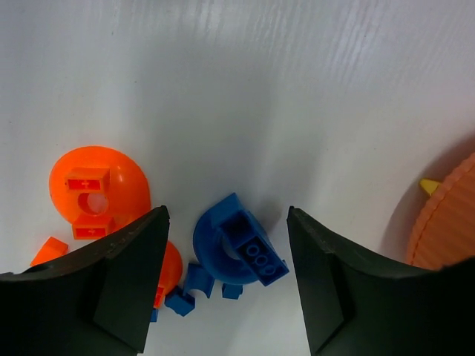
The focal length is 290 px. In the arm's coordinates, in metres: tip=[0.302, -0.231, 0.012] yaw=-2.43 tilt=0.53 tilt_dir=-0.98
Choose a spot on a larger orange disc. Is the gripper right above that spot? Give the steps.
Larger orange disc: at (97, 189)
Going straight down, the gripper lands at: (227, 214)
Offset right in the picture ~ -0.056 m
Offset up in the picture ~ 0.021 m
Picture right, in the arm's axes = (cos(yaw), sin(yaw)) = (cos(-2.43), sin(-2.43)) = (-0.757, -0.653)
Picture up, in the arm's axes = (-sin(yaw), cos(yaw)) = (0.653, -0.757)
Move = offset right * picture right + offset up * picture up = -0.056 * (-0.757, -0.653) + 0.021 * (0.653, -0.757) = (0.056, 0.021) m
New position = tip + move = (0.302, -0.231) + (0.056, 0.021) = (0.358, -0.210) m
Length of the move = sqrt(0.056**2 + 0.021**2) = 0.060 m
Lined up (within 0.02 m)? 0.060 >= 0.02, so no
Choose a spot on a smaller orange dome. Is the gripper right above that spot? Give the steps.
Smaller orange dome: at (171, 269)
Going straight down, the gripper lands at: (227, 214)
Offset right in the picture ~ -0.031 m
Offset up in the picture ~ -0.035 m
Picture right, in the arm's axes = (cos(yaw), sin(yaw)) = (cos(-2.43), sin(-2.43)) = (-0.757, -0.653)
Picture up, in the arm's axes = (-sin(yaw), cos(yaw)) = (0.653, -0.757)
Move = offset right * picture right + offset up * picture up = -0.031 * (-0.757, -0.653) + (-0.035) * (0.653, -0.757) = (0.001, 0.047) m
New position = tip + move = (0.302, -0.231) + (0.001, 0.047) = (0.303, -0.184) m
Length of the move = sqrt(0.001**2 + 0.047**2) = 0.047 m
Lined up (within 0.02 m)? 0.047 >= 0.02, so no
